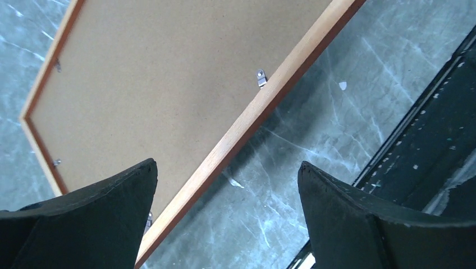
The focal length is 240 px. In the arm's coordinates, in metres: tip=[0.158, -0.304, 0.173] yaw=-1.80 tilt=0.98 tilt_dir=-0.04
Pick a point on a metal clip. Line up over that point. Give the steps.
Metal clip: at (261, 78)
Where the gripper would land: (267, 159)
Gap right in the image ≈ 0.011 m, after correcting for the viewing angle (in raw pixels, the point is left of the landing spot)
Gap up in the image ≈ 0.071 m
Image right, in the arm's axes = (cos(yaw), sin(yaw)) = (cos(-1.80), sin(-1.80)) = (-0.227, -0.974)
Image up, in the arm's axes = (-sin(yaw), cos(yaw)) = (0.974, -0.227)
Move = gap right · image right + gap up · image up = 0.011 · (-0.227, -0.974) + 0.071 · (0.974, -0.227) = (0.067, -0.027) m
New position = tip + move = (0.158, -0.304) + (0.067, -0.027) = (0.225, -0.331) m
Distance to move = √(0.067² + (-0.027)²) = 0.072 m
Lined up to begin with (within 0.02 m)? 0.072 ≥ 0.02, so no
